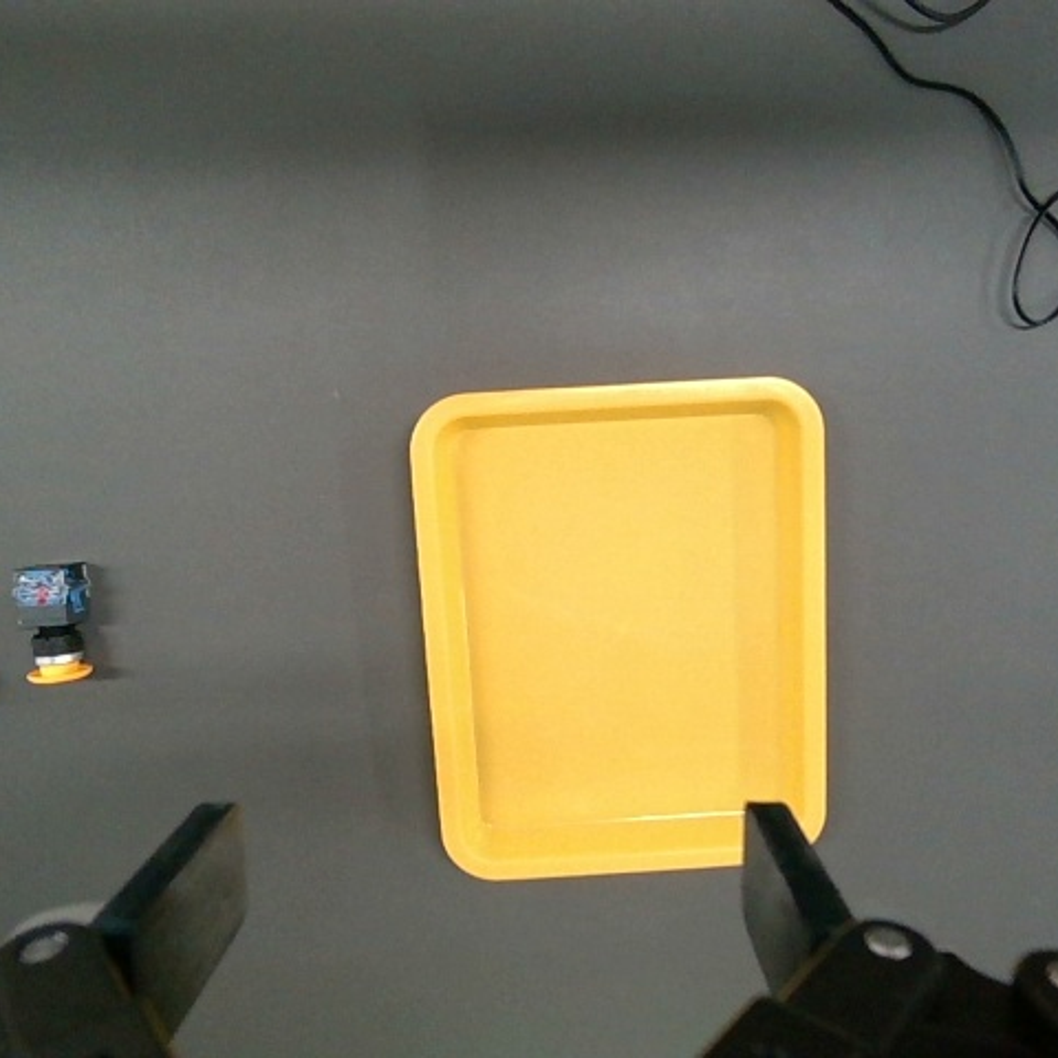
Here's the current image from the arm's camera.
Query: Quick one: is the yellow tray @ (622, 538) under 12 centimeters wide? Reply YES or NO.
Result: NO
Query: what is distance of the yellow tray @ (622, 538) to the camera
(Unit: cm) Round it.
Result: 58
